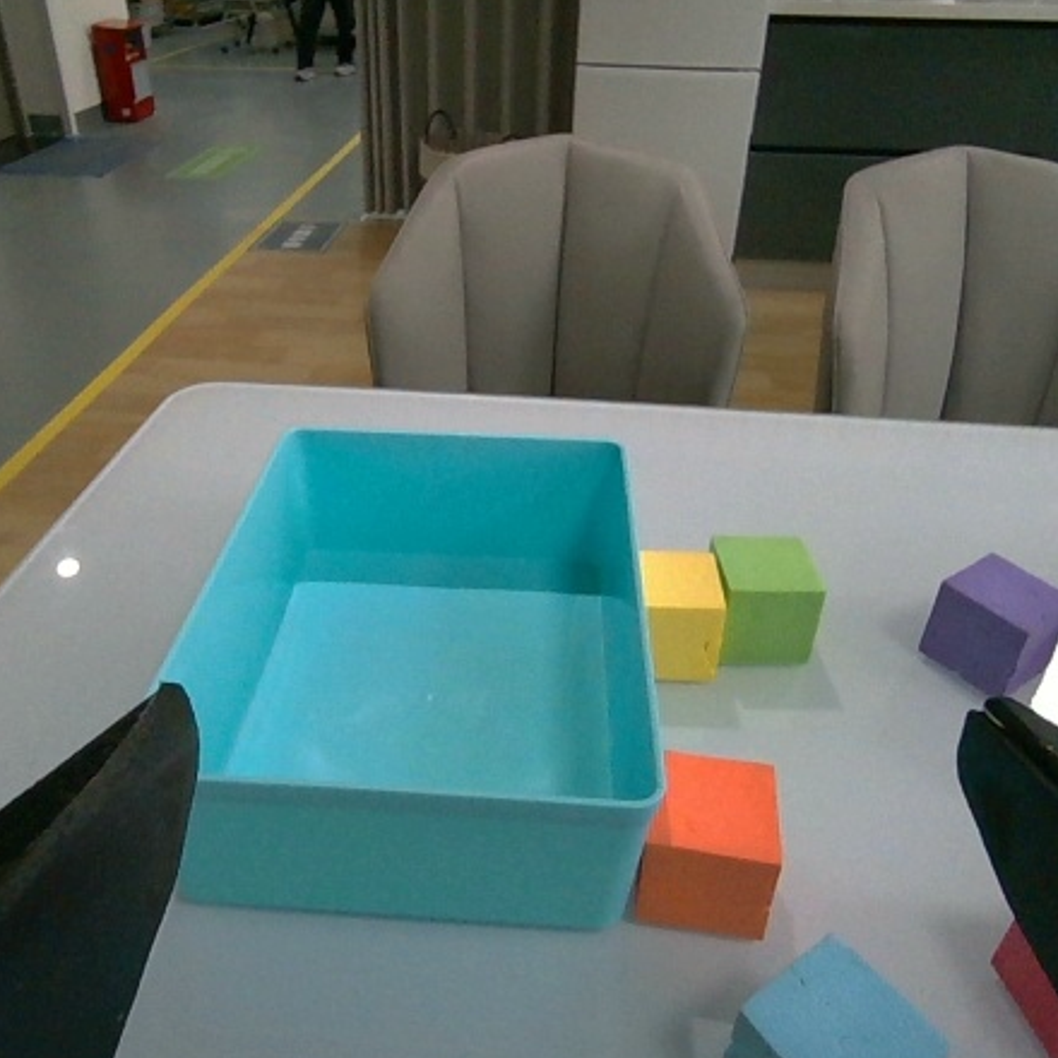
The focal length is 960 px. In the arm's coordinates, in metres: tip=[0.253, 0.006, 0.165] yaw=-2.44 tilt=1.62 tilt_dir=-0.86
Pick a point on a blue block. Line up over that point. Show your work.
Blue block: at (830, 1015)
Where the gripper would land: below the image
Offset right in the image ≈ 0.131 m
Offset up in the image ≈ 0.156 m
Image right, in the arm's axes = (cos(yaw), sin(yaw)) = (cos(-2.44), sin(-2.44)) = (-0.764, -0.645)
Image up, in the arm's axes = (-sin(yaw), cos(yaw)) = (0.645, -0.764)
Move = offset right × image right + offset up × image up = 0.131 × (-0.764, -0.645) + 0.156 × (0.645, -0.764) = (0.001, -0.204) m
Goal = tip + move = (0.253, 0.006) + (0.001, -0.204) = (0.254, -0.198) m
Distance to move = √(0.001² + (-0.204)²) = 0.204 m
Already lined up (within 0.02 m)? 0.204 ≥ 0.02, so no
